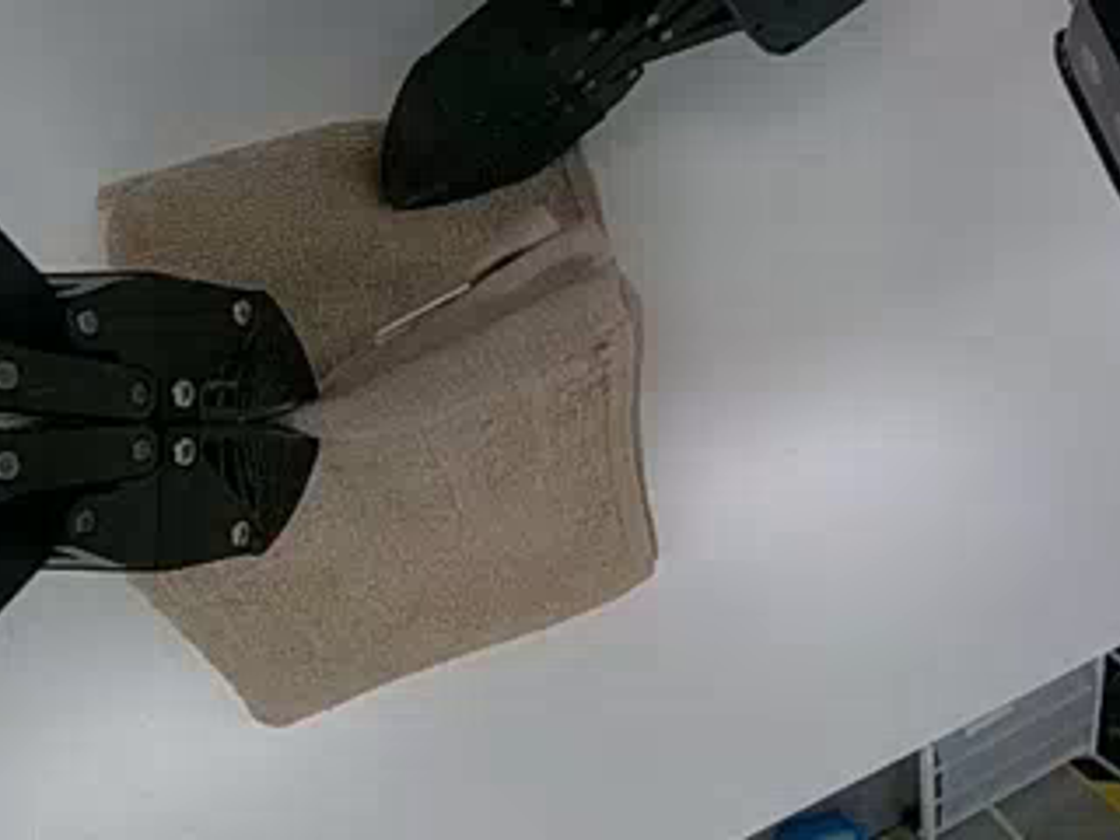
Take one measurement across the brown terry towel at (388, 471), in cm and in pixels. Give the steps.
Physical span ≈ 22.6 cm
Edges: (356, 124), (408, 674)
Span in the image = √((408 − 356)² + (674 − 124)²) = 552 px
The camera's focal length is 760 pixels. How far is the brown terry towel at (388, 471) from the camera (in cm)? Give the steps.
Depth = focal length × physical span / span in the image = 760 × 22.6 / 552 = 31.1 cm
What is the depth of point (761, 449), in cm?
38.3
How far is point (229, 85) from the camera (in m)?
0.253
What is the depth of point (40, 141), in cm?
24.2
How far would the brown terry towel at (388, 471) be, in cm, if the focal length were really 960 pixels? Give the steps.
Depth = focal length × physical span / span in the image = 960 × 22.6 / 552 = 39.3 cm
